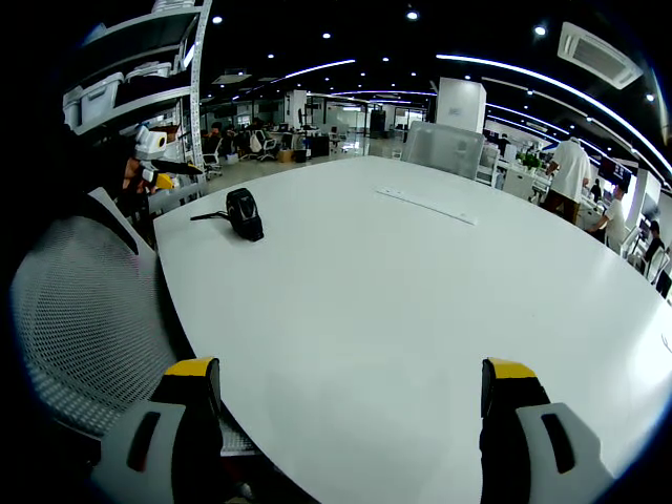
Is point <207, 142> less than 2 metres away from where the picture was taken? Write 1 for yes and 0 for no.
0

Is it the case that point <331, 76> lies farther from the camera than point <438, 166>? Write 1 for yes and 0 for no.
1

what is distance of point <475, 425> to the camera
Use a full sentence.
Point <475, 425> has a depth from the camera of 0.14 metres.

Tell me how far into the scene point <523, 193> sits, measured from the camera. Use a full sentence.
The depth of point <523, 193> is 2.23 metres.

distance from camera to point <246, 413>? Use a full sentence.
Point <246, 413> has a depth from the camera of 0.15 metres.

